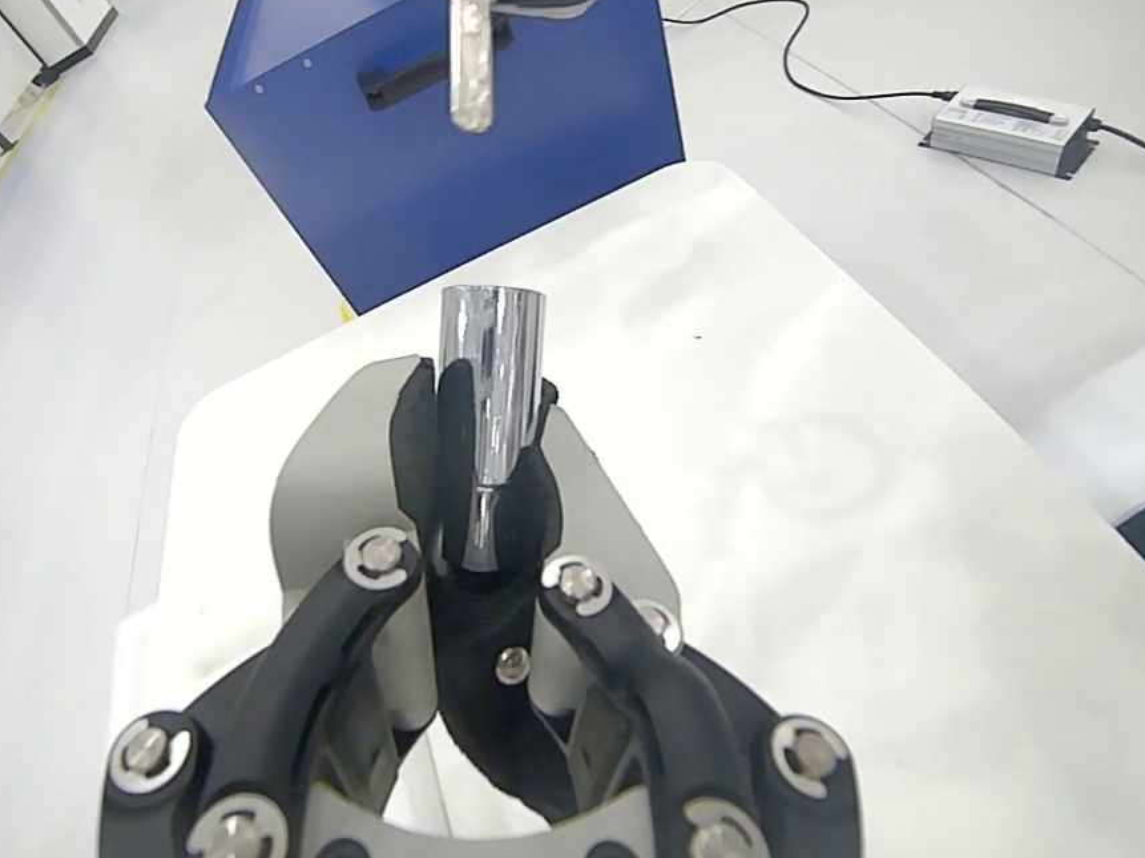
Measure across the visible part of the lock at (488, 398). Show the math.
Actual span ≈ 4.9 cm
Edge pixels: (483, 566), (492, 286)
Span in pixels = √((492 - 483)² + (566 - 286)²) = 280 px
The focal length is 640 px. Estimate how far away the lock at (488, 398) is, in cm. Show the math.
Distance = focal length × actual span / span in pixels = 640 × 4.9 / 280 = 11.2 cm
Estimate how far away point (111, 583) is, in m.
1.447
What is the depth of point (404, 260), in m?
0.700
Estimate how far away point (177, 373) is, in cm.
186.3
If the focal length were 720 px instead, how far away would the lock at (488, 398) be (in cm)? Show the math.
Distance = focal length × actual span / span in pixels = 720 × 4.9 / 280 = 12.6 cm
